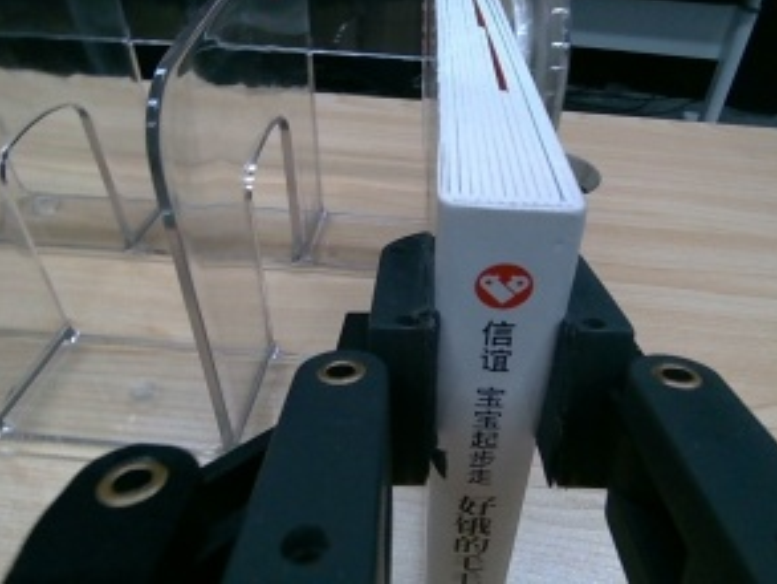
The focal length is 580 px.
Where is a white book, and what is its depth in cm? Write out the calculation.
Pixel: (510, 195)
Edges: (437, 265), (575, 265)
Apparent span = 575 - 437 = 138 px
Physical span ~ 1.7 cm
Distance from the camera = focal length * physical span / apparent span = 580 * 1.7 / 138 = 7.1 cm
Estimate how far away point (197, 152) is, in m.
0.139
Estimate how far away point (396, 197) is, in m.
0.310
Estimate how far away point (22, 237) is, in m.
0.193
